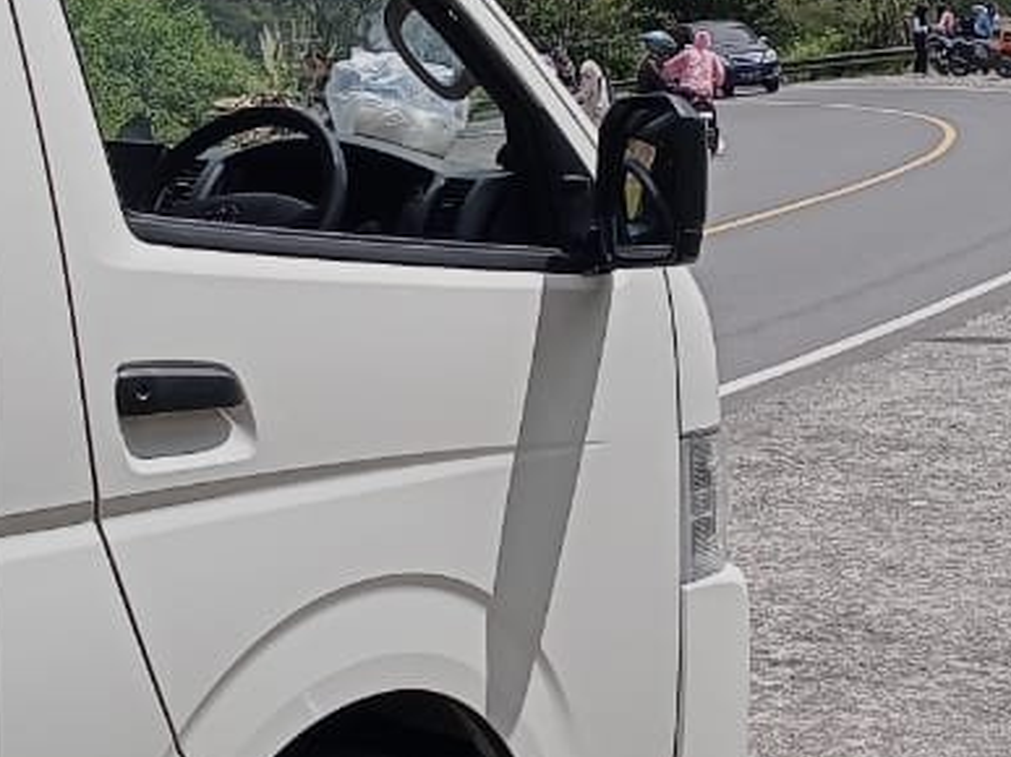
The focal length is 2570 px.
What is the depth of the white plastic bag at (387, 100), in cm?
401.6
